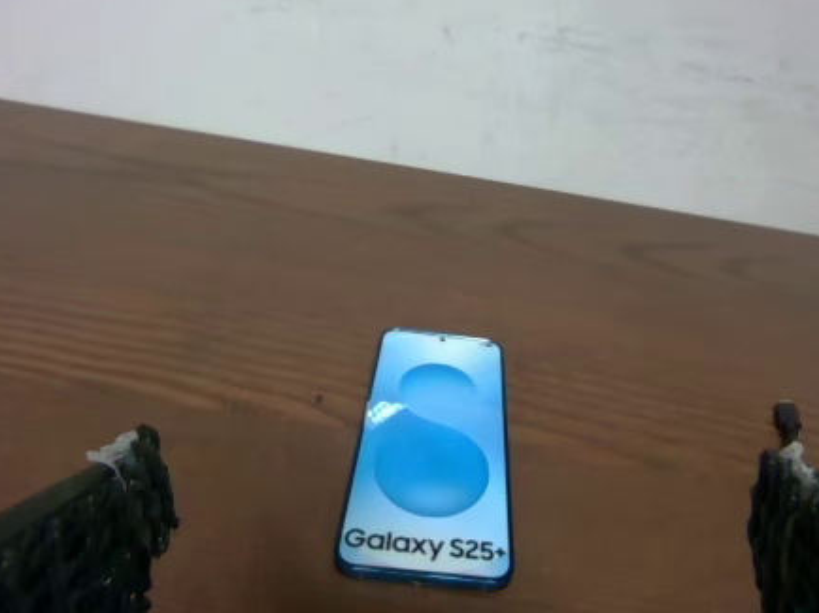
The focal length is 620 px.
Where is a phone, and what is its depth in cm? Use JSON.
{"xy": [427, 515], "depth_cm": 26.9}
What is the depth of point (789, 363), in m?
0.430
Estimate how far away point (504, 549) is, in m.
0.261
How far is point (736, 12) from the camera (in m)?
0.528
